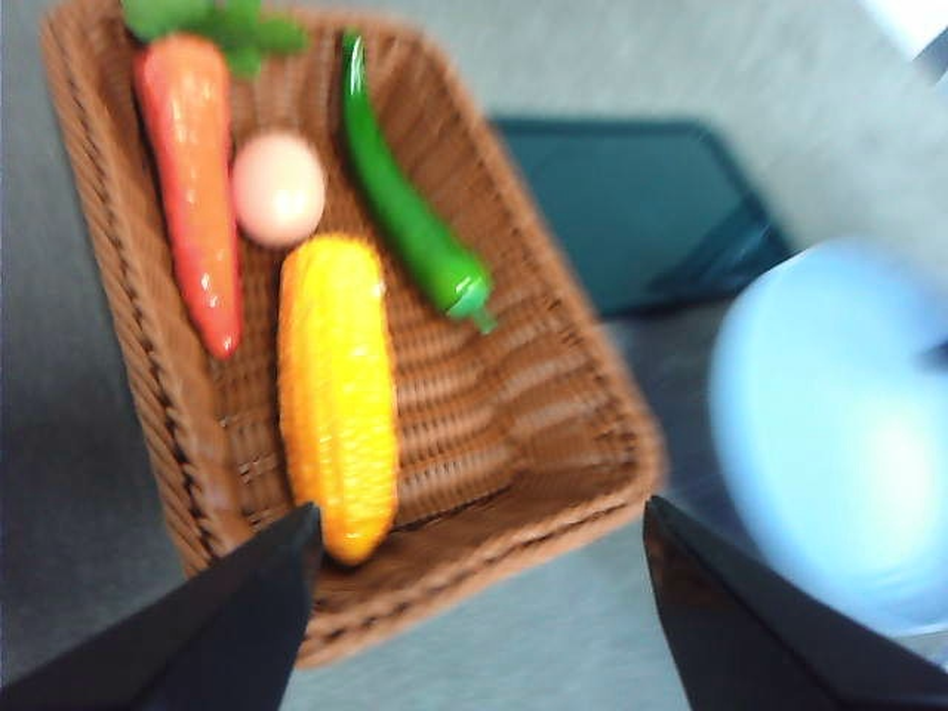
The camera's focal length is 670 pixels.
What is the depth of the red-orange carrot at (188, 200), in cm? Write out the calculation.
Physical size: about 12.7 cm
Edges: (179, 34), (195, 325)
Size in pixels = sqrt((195 - 179)^2 + (325 - 34)^2) = 291 px
Depth = focal length * physical size / size in pixels = 670 * 12.7 / 291 = 29.2 cm
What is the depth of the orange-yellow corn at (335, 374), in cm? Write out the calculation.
Physical size: about 13.5 cm
Edges: (328, 236), (345, 563)
Size in pixels = sqrt((345 - 328)^2 + (563 - 236)^2) = 327 px
Depth = focal length * physical size / size in pixels = 670 * 13.5 / 327 = 27.7 cm
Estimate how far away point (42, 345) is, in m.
0.277
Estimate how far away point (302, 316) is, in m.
0.271
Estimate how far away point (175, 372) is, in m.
0.233
